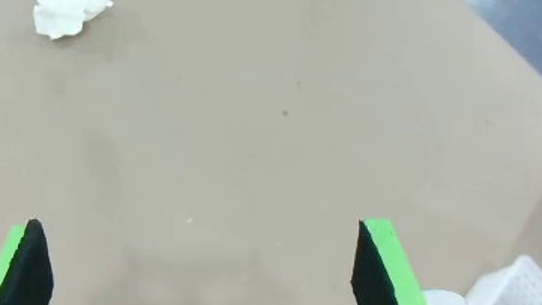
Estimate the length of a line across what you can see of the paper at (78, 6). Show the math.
Actual size ≈ 7.3 cm
Edge pixels: (35, 6), (110, 6)
Apparent size = 110 - 35 = 75 px
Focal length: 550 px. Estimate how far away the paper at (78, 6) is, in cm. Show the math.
Depth = focal length * actual size / apparent size = 550 * 7.3 / 75 = 53.5 cm
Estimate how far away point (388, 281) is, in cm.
10.7
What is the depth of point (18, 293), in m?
0.108
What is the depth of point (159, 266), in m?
0.438
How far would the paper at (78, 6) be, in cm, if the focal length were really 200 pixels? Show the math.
Depth = focal length * actual size / apparent size = 200 * 7.3 / 75 = 19.5 cm
